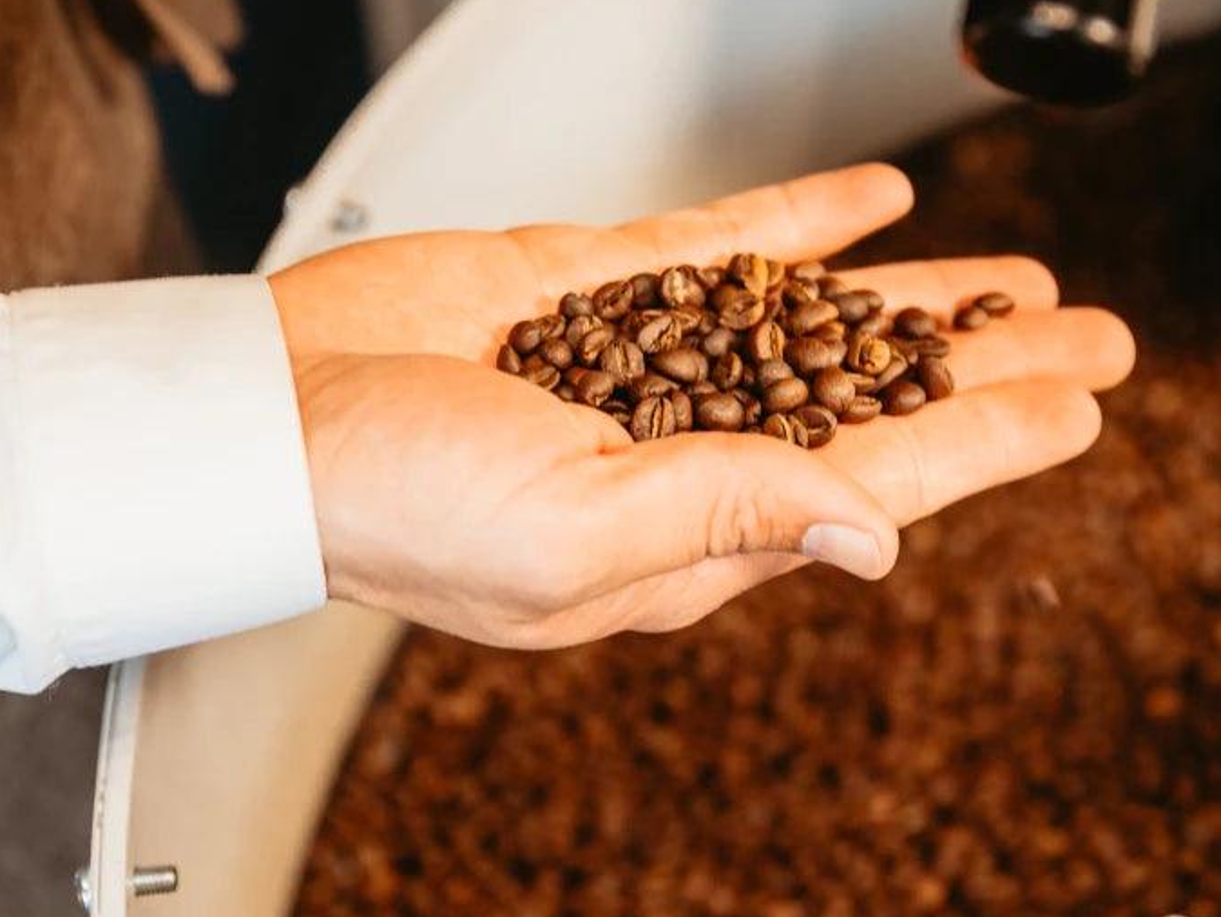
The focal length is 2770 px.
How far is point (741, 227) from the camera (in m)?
0.675
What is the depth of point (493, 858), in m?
0.718
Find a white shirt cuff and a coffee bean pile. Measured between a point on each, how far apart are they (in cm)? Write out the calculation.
White shirt cuff: pixel (138, 468), depth ~ 52.8 cm
Coffee bean pile: pixel (741, 348), depth ~ 62.6 cm
Gap across the image ~ 12.1 cm
Depth gap = 62.6 - 52.8 = 9.8 cm
Straight-line distance = sqrt(gap across the image**2 + depth gap**2) = sqrt(12.1**2 + 9.8**2) = 15.6 cm
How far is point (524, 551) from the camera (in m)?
0.541
